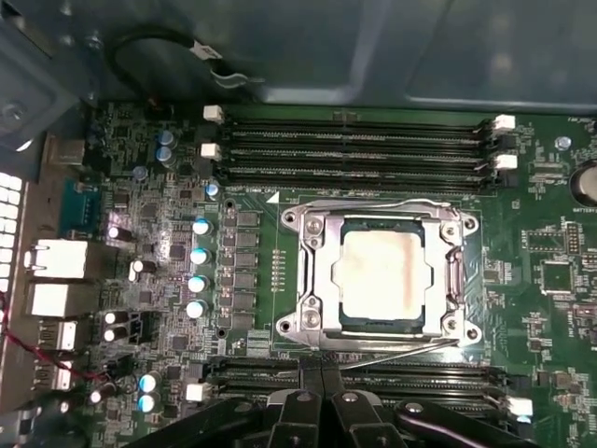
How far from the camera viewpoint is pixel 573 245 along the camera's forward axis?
0.628 feet

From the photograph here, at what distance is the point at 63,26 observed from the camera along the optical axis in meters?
0.139

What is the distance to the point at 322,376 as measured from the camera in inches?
5.24

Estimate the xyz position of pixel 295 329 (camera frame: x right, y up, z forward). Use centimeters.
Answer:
(-0.1, -5.0, 18.5)

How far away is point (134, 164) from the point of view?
0.199m

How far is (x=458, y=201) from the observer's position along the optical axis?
195 mm

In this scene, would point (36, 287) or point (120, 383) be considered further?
point (120, 383)

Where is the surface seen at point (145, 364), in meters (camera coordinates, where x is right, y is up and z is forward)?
(-0.076, -0.068, 0.185)

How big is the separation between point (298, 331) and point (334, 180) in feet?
0.260

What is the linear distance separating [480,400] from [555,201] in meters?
0.111

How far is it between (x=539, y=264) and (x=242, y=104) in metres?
0.179

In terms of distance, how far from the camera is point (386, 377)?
0.592 feet

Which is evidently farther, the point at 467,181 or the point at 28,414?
the point at 467,181

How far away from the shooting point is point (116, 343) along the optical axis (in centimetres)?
18.6

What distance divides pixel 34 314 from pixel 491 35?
224mm

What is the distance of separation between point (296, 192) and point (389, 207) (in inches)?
1.94

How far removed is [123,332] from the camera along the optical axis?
179 mm

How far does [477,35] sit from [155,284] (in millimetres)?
184

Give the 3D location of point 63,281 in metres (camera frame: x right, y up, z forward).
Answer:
(-0.105, -0.024, 0.166)

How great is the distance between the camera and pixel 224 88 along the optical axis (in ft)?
0.627
